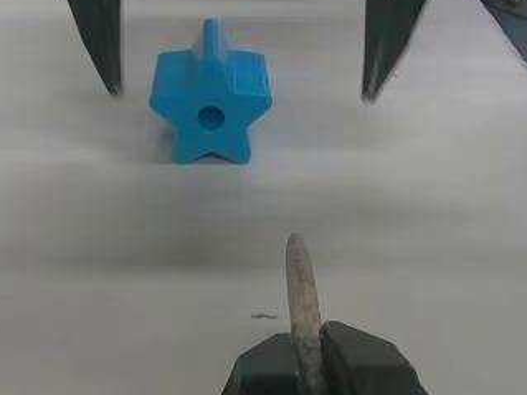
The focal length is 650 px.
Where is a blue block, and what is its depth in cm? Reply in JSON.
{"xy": [208, 86], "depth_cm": 17.4}
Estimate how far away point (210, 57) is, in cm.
17.3
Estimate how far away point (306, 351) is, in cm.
9.5
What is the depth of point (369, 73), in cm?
18.3
